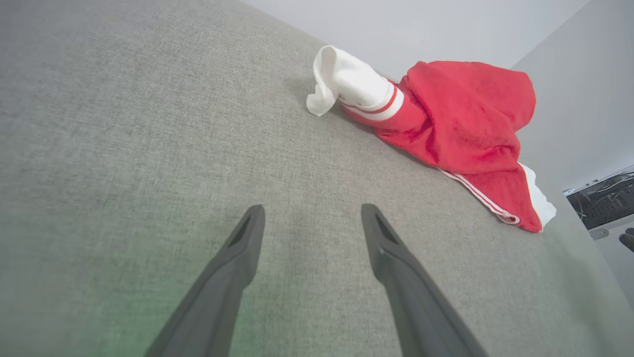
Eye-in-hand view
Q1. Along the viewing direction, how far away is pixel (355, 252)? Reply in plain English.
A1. From the lens, pixel (355, 252) is about 157 mm away.

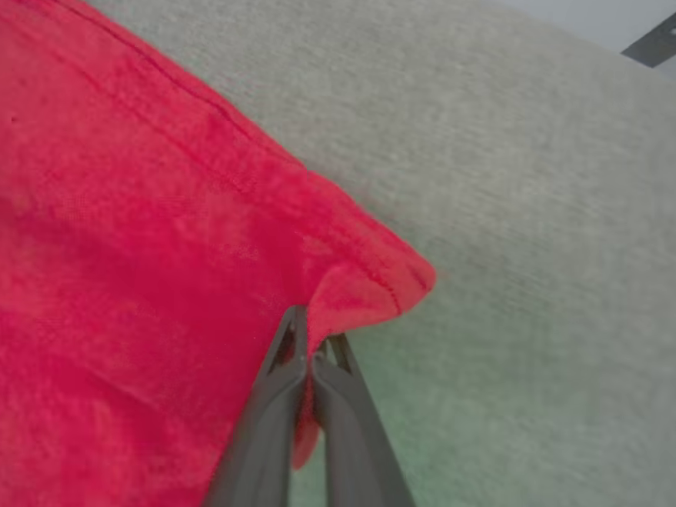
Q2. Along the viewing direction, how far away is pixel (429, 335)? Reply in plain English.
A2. From the lens, pixel (429, 335) is about 158 mm away.

